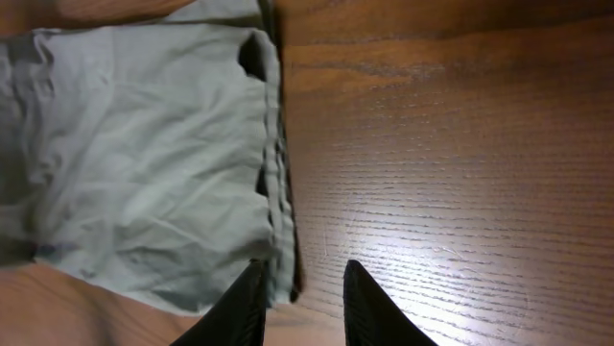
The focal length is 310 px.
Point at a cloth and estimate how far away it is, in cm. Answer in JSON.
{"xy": [141, 140], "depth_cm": 29.8}
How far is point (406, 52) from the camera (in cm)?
17.8
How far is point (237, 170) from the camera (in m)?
0.251
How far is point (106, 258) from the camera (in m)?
0.357
